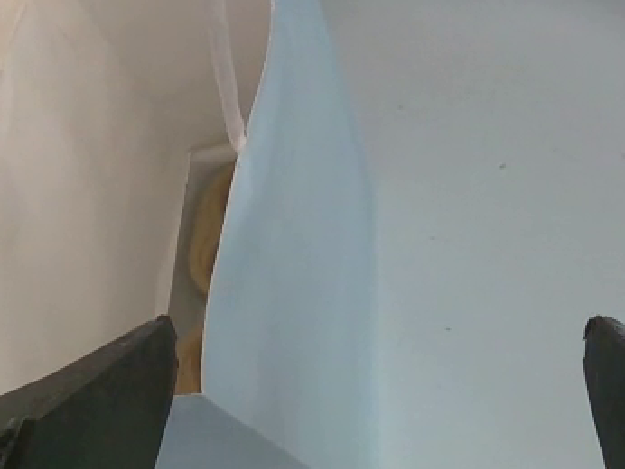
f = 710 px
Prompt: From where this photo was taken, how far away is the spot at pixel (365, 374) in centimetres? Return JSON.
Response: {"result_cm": 39.0}

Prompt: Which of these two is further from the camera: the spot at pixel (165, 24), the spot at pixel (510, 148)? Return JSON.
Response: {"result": "spot at pixel (510, 148)"}

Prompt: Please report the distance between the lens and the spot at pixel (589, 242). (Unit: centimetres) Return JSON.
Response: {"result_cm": 42.6}

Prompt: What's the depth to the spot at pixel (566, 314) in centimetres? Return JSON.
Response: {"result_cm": 40.9}

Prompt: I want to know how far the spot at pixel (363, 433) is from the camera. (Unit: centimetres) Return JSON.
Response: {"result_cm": 36.7}

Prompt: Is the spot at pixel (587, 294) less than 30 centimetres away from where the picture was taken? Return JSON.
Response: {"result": false}

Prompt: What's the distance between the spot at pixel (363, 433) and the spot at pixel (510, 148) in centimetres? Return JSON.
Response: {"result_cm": 21.9}

